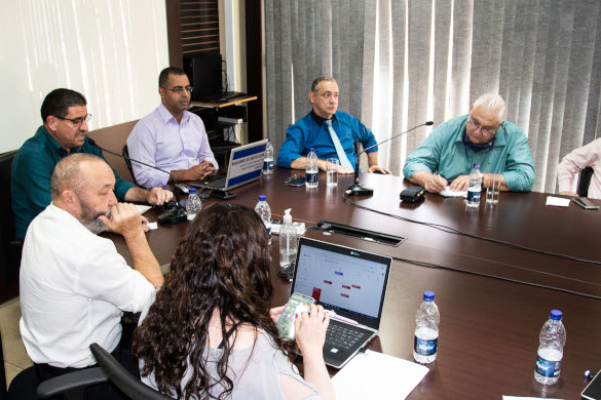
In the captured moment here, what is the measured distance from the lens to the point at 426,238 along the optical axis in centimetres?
261

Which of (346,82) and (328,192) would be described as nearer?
(328,192)

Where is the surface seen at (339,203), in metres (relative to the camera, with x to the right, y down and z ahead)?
(0.21, 0.02, 3.11)

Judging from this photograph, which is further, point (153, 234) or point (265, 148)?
point (265, 148)

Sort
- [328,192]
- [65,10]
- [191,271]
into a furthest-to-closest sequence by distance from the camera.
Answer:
[65,10], [328,192], [191,271]

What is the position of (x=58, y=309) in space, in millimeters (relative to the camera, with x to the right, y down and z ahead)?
(-767, 346, 1847)

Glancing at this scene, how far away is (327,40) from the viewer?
540 centimetres

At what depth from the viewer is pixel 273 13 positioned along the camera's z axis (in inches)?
221

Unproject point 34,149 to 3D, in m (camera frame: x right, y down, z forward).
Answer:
(-1.30, -0.25, 2.88)

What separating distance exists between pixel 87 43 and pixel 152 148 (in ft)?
3.54

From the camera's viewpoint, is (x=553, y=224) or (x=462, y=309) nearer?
(x=462, y=309)

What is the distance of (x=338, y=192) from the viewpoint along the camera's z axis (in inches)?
131

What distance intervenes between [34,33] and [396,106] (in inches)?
114

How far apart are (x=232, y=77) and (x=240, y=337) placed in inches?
184

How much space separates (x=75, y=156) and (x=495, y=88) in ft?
11.8

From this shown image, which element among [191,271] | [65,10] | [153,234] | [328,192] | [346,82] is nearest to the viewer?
[191,271]

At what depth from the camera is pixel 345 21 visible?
5.24m

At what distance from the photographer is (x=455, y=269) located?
7.55 ft

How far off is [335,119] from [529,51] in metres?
1.60

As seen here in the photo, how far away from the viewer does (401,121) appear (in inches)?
204

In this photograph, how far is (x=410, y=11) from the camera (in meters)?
4.90

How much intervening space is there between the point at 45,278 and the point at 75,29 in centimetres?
276

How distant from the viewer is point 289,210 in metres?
2.60
